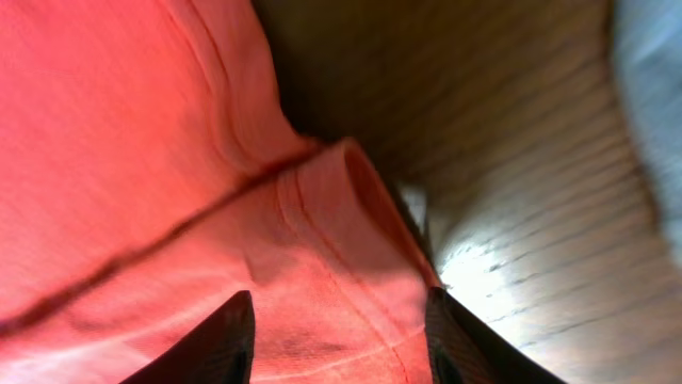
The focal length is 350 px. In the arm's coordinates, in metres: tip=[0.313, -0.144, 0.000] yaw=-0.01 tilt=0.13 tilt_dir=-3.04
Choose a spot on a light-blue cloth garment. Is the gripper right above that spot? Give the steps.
Light-blue cloth garment: at (647, 58)
Spot straight below the gripper: (339, 303)
Error right in the image ≈ 0.056 m
Error up in the image ≈ 0.068 m
Image right, in the arm's axes = (cos(yaw), sin(yaw)) = (cos(-0.01), sin(-0.01)) = (1.000, -0.010)
Image up, in the arm's axes = (-sin(yaw), cos(yaw)) = (0.010, 1.000)
Move = error right × image right + error up × image up = 0.056 × (1.000, -0.010) + 0.068 × (0.010, 1.000) = (0.057, 0.067) m
New position = tip + move = (0.313, -0.144) + (0.057, 0.067) = (0.370, -0.077) m
Distance to move = √(0.057² + 0.067²) = 0.088 m
Lined up (within 0.02 m)? 0.088 ≥ 0.02, so no
